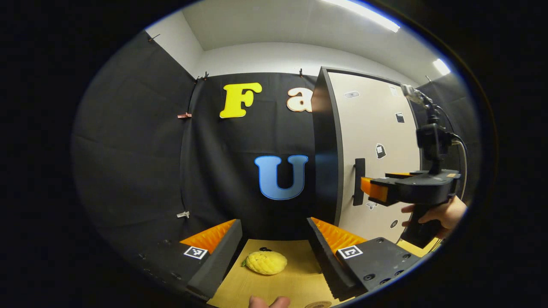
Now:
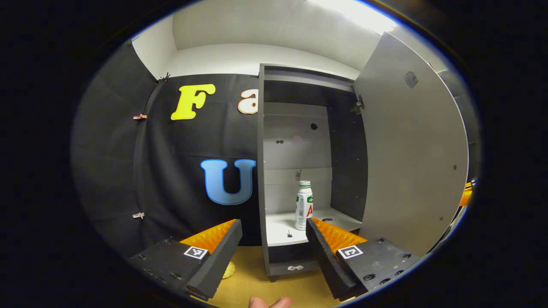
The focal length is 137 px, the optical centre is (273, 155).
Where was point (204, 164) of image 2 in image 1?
[257, 161]
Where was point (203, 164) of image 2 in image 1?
[257, 161]
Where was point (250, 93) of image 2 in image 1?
[296, 91]
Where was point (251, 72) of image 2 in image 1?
[293, 70]
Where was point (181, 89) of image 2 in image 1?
[226, 87]
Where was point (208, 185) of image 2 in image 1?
[262, 181]
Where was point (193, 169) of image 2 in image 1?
[247, 166]
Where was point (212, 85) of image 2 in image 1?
[258, 84]
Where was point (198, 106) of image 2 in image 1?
[247, 104]
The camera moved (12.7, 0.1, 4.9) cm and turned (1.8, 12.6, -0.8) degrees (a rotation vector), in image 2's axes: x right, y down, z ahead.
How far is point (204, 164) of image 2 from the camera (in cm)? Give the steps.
Match in image 1: (257, 161)
Lens distortion: too large to triangulate
Depth ≈ 67.2 cm
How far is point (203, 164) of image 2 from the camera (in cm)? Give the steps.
Match in image 1: (257, 161)
Lens distortion: too large to triangulate
Depth ≈ 67.1 cm
